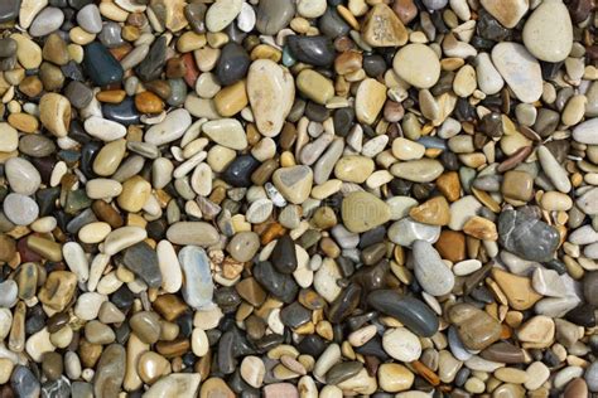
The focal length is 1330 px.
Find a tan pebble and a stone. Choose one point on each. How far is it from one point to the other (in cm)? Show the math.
Tan pebble: pixel (134, 194), depth ≈ 79.1 cm
Stone: pixel (270, 95), depth ≈ 79.1 cm
Difference across the image ≈ 10.0 cm
Depth difference = 79.1 - 79.1 = 0.0 cm
Distance = sqrt(difference across the image^2 + depth difference^2) = sqrt(10.0^2 + 0.0^2) = 10.0 cm
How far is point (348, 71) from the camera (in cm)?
79.3
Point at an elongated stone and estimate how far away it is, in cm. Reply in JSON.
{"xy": [405, 311], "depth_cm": 77.8}
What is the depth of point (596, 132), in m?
0.79
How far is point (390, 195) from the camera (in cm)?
80.4
